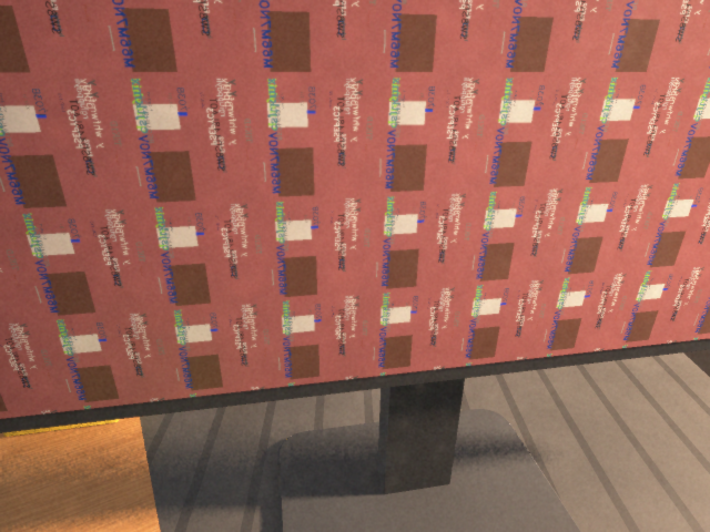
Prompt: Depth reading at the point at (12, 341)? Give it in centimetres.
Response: 24.7

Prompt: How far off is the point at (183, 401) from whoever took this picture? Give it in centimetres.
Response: 28.4

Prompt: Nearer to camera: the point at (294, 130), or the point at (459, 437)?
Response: point at (294, 130)

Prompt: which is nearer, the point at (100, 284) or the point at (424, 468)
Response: point at (100, 284)

